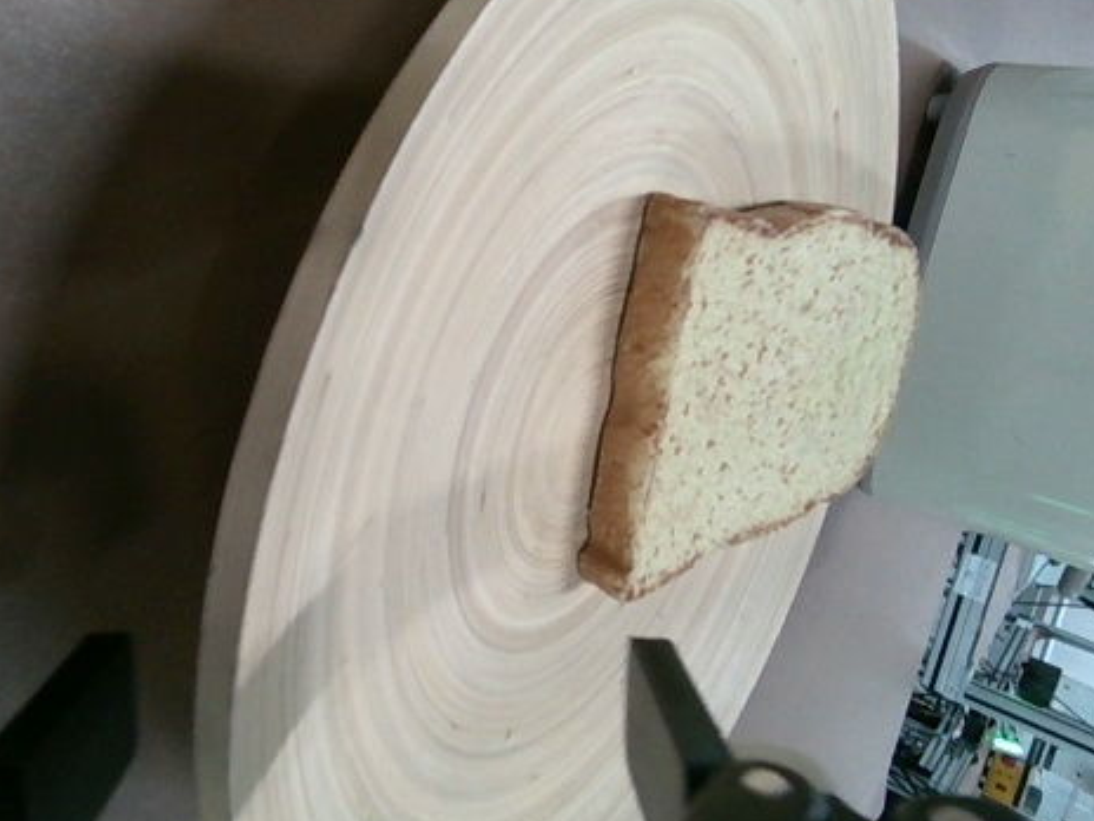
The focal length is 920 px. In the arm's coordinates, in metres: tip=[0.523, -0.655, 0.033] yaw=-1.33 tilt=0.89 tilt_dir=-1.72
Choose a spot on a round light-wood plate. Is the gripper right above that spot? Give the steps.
Round light-wood plate: pixel (677, 29)
Going straight down, the gripper lands at: (339, 672)
Offset right in the picture ≈ 0.114 m
Offset up in the picture ≈ 0.107 m
Picture right, in the arm's axes = (cos(yaw), sin(yaw)) = (cos(-1.33), sin(-1.33)) = (0.238, -0.971)
Picture up, in the arm's axes = (-sin(yaw), cos(yaw)) = (0.971, 0.238)
Move = offset right * picture right + offset up * picture up = 0.114 * (0.238, -0.971) + 0.107 * (0.971, 0.238) = (0.131, -0.085) m
Goal = tip + move = (0.523, -0.655) + (0.131, -0.085) = (0.654, -0.740) m
Length of the move = sqrt(0.131^2 + (-0.085)^2) = 0.156 m
Lined up (within 0.02 m)? 0.156 >= 0.02, so no
